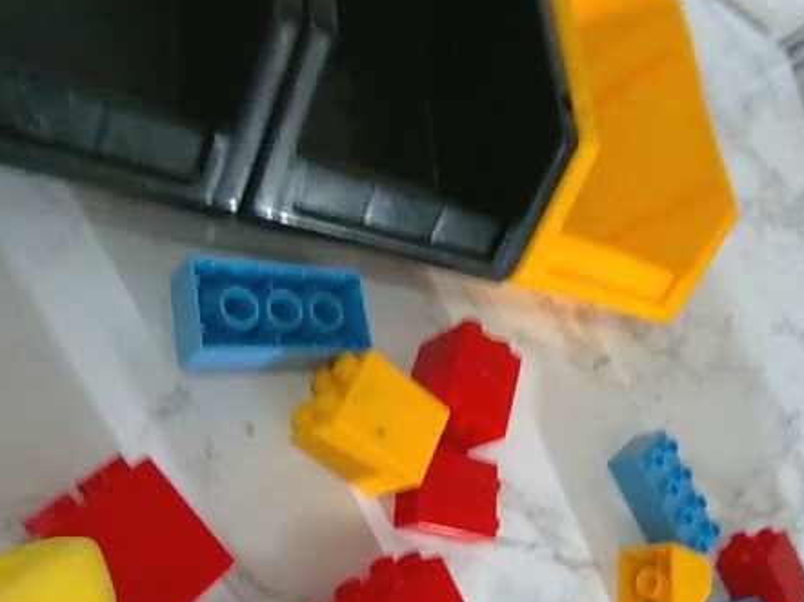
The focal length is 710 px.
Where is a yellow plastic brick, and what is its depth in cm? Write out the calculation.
Pixel: (371, 424)
Endpoints: (313, 381), (428, 464)
Size in pixels = √((428 − 313)² + (464 − 381)²) = 142 px
Actual size ≈ 5.0 cm
Distance from the camera = focal length × actual size ÷ size in pixels = 710 × 5.0 ÷ 142 = 25.0 cm
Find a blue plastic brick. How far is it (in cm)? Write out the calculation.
Pixel: (246, 315)
Endpoints: (173, 313), (366, 313)
Size in pixels = 366 − 173 = 193 px
Actual size ≈ 6.6 cm
Distance from the camera = focal length × actual size ÷ size in pixels = 710 × 6.6 ÷ 193 = 24.3 cm
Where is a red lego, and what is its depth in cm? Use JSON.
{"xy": [164, 557], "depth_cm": 18.3}
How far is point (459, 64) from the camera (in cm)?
33.4
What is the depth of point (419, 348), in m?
0.301
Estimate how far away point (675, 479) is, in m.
0.354
